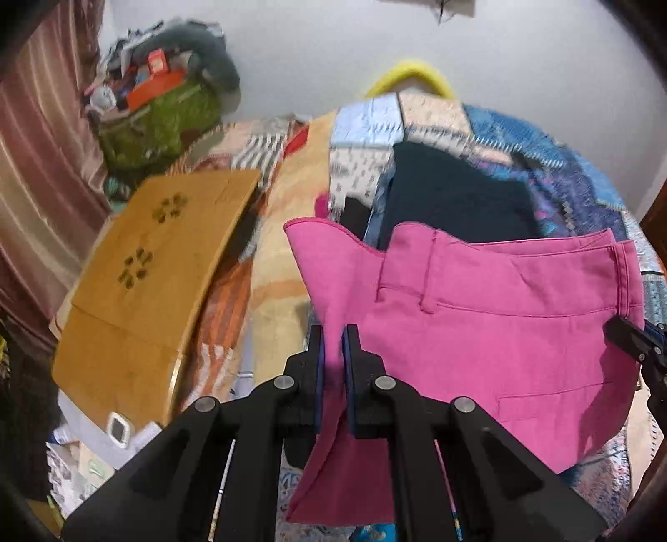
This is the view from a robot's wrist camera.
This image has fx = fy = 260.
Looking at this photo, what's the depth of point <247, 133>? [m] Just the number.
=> 0.594
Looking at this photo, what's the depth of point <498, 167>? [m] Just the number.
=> 0.355
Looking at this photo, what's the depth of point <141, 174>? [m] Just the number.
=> 0.986
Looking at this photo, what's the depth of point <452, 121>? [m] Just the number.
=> 0.381
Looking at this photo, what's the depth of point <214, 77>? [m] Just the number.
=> 0.874
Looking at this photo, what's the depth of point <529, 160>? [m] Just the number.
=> 0.347
